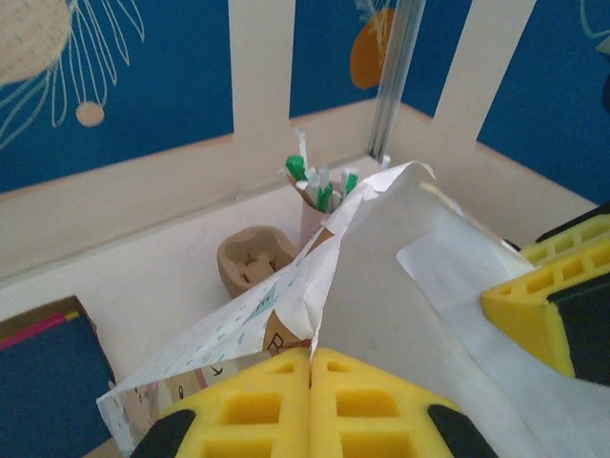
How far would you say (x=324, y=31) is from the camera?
691 mm

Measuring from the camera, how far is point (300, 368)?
7.9 cm

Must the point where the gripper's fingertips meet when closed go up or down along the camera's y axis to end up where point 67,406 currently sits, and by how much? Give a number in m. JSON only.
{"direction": "down", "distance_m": 0.167}

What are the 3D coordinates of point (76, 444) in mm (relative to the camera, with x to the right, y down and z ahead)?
(-244, 229, 395)

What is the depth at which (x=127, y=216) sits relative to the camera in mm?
666

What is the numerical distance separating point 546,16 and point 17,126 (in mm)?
802

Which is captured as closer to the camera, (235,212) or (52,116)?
(52,116)

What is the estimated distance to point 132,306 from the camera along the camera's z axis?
1.806 ft

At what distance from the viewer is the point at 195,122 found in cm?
64.3

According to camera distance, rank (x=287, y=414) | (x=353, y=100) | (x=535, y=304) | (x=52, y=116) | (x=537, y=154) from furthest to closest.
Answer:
(x=353, y=100) → (x=537, y=154) → (x=52, y=116) → (x=535, y=304) → (x=287, y=414)

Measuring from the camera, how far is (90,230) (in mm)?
636

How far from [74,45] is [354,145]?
0.62 meters

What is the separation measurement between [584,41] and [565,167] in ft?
0.65

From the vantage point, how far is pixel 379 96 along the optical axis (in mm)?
885

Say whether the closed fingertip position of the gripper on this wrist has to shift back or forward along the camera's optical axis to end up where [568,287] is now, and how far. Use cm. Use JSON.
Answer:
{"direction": "forward", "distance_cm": 3.9}

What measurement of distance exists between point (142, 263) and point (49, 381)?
0.22m

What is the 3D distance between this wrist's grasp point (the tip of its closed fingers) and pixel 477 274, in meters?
0.10

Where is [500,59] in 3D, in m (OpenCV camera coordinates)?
(0.354, -0.306, 0.673)

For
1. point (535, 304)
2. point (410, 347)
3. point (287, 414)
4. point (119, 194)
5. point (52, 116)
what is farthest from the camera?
point (119, 194)

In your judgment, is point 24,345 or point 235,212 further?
point 235,212

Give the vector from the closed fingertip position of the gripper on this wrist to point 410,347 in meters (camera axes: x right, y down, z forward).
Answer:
(0.050, 0.024, 0.092)

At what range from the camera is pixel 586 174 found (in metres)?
0.63

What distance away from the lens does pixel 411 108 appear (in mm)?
862

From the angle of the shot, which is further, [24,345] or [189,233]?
[189,233]

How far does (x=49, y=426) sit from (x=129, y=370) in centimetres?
9.7

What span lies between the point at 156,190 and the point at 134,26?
0.882 feet

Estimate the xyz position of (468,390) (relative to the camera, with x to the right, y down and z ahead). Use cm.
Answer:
(8.0, 8.0, 18.3)
